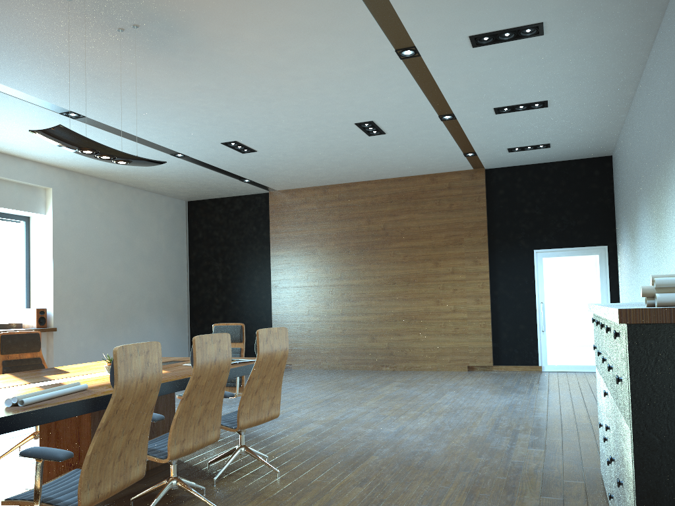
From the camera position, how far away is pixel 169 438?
3420mm

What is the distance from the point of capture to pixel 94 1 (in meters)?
4.58

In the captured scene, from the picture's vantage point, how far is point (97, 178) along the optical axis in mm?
10589

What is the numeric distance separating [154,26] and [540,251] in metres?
7.65

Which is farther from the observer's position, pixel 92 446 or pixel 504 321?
pixel 504 321

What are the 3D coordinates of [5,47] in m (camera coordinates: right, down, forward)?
(-3.02, -2.12, 5.31)

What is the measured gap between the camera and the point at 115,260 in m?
10.9

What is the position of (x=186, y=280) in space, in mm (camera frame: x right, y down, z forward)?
(-3360, 8, 12970)

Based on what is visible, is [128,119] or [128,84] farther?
[128,119]

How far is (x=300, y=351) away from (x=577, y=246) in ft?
18.4

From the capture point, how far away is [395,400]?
25.4 ft

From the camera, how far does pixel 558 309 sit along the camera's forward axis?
10.3 metres

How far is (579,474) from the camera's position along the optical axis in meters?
4.24

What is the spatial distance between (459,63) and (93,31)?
11.4 ft

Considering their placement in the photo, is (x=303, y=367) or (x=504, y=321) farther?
(x=303, y=367)

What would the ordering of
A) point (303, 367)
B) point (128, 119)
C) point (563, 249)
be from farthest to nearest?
point (303, 367), point (563, 249), point (128, 119)

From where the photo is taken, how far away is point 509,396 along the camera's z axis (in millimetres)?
7728

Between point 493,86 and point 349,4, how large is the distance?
8.35ft

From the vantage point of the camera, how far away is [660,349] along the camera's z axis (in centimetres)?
210

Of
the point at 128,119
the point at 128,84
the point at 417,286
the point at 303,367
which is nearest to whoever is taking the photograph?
the point at 128,84

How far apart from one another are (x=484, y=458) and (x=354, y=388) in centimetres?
433

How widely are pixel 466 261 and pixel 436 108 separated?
403 centimetres

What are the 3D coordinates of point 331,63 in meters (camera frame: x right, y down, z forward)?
(-0.06, -2.18, 5.88)
